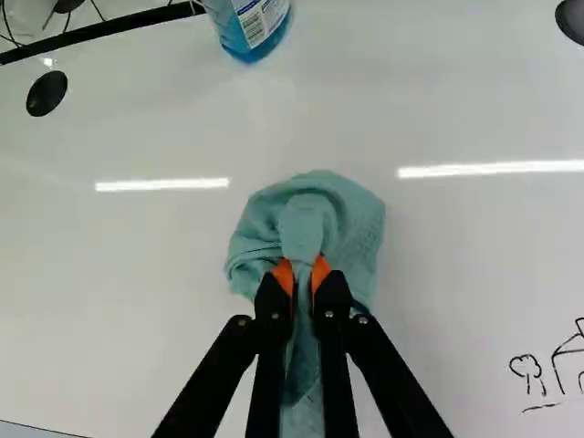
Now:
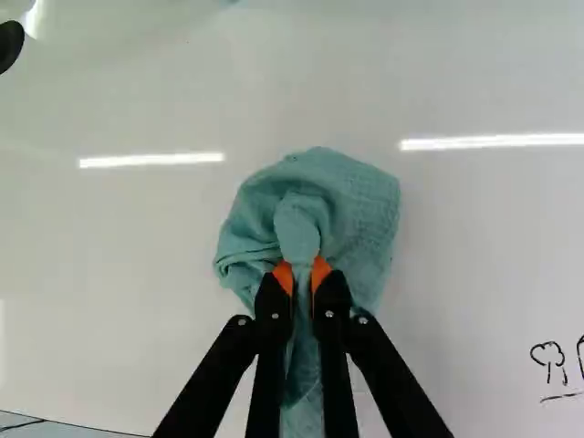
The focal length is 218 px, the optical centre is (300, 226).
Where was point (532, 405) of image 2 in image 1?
[513, 414]
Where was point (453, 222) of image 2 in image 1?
[436, 241]
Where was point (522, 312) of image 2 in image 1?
[500, 325]
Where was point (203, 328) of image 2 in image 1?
[208, 332]
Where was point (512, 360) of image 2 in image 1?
[492, 370]
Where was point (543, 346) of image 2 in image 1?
[521, 358]
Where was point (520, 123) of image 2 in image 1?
[495, 156]
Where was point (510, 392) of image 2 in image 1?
[492, 402]
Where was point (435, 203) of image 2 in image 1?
[420, 223]
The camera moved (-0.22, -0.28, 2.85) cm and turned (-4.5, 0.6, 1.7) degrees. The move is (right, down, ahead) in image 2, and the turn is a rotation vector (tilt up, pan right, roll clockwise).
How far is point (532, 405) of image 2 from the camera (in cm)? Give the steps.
Same point in image 1: (513, 414)
Lens distortion: too large to triangulate
Depth by eye ~ 18.7 cm
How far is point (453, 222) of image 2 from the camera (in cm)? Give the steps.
Same point in image 1: (436, 241)
Lens distortion: small
Without the rotation = (436, 241) rotated by (4.5, -0.6, -1.7) degrees = (433, 220)
Disparity in x = 433 - 453 = -20 px
Pixels from centre = 433 - 300 = 133 px
Depth = (focal length * move right - pixels from centre * move ahead) / disparity = (218 * (-0.22) - 133 * 2.85) / (-20) = (-47.96 - 379.05) / (-20) = -427.01 / (-20) = 21.4 cm
